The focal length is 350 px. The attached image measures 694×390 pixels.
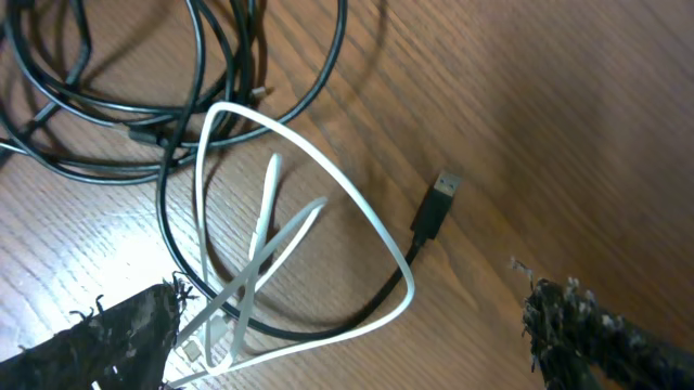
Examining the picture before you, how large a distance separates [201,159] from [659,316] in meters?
0.286

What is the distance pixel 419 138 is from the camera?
0.671 ft

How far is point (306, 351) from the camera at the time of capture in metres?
0.197

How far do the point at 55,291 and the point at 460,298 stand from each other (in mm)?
224

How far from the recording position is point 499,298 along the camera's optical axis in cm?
20.6

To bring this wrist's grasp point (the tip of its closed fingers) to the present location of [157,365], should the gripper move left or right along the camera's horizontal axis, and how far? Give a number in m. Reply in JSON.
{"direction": "left", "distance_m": 0.047}

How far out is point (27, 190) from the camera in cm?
18.8

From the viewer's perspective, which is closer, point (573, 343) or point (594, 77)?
point (573, 343)

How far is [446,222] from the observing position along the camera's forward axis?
204mm

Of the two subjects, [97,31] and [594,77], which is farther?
[594,77]

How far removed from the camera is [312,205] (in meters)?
0.199

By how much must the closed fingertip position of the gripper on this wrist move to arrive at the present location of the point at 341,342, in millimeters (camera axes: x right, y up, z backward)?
(-1, -50, -103)

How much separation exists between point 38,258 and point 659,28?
0.387 m

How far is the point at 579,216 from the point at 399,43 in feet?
0.490

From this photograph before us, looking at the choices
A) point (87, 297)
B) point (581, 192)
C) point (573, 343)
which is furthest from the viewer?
point (581, 192)

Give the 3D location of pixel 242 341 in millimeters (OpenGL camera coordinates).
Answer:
(-56, -82, -194)

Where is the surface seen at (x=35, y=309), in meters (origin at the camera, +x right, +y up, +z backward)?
(-0.166, -0.062, -0.187)

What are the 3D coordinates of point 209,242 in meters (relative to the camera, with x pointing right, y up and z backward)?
(-0.074, -0.027, -0.194)

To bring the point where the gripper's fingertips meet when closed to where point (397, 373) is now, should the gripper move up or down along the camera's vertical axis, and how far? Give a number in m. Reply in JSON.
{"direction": "down", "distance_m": 0.068}

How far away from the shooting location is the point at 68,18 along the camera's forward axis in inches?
7.55

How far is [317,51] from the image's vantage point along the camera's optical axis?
201mm

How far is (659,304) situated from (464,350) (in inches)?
4.93

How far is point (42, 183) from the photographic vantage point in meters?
0.189

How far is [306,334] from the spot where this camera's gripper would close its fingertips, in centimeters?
11.3

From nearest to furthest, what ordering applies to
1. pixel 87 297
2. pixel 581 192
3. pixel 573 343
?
pixel 573 343 < pixel 87 297 < pixel 581 192

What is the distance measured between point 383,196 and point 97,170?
0.521 feet
